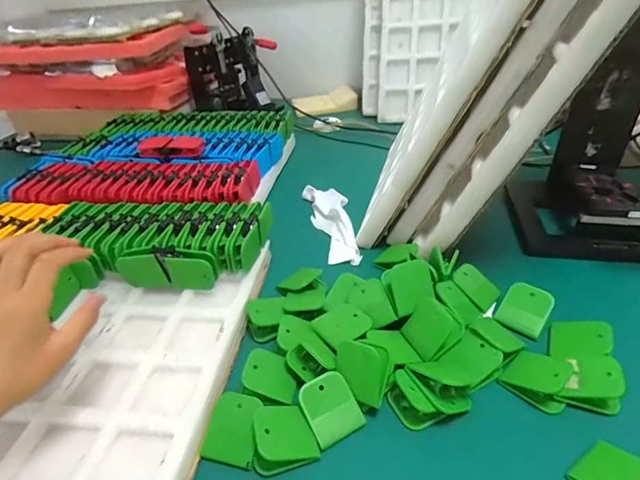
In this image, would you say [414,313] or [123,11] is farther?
[123,11]

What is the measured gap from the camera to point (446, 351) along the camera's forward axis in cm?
40.4

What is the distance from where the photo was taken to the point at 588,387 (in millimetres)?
357

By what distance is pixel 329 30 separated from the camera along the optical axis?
41.29 inches

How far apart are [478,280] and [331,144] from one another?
0.54 meters

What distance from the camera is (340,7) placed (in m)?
1.02

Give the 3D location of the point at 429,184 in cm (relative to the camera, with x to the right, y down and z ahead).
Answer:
(13.9, -7.1, 50.9)

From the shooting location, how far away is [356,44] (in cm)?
107.8

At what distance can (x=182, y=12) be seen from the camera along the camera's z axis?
1.02 m

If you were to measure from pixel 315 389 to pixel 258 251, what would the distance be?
0.706 feet

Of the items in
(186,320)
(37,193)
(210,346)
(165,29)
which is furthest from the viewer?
(165,29)

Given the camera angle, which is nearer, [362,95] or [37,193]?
[37,193]

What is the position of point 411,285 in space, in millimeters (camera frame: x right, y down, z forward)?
(100, 50, 436)

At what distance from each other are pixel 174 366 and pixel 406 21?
872 mm

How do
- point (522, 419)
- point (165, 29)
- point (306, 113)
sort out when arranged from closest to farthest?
point (522, 419) < point (165, 29) < point (306, 113)

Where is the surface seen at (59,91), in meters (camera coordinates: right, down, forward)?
(-0.602, -0.343, 0.924)

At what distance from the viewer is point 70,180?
25.55 inches

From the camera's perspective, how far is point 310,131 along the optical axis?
93.4 cm

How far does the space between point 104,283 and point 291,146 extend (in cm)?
50.6

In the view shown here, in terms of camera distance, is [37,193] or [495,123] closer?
[495,123]

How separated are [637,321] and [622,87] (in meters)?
0.30

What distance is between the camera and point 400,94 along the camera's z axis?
0.94 metres

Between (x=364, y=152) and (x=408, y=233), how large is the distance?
0.41 metres
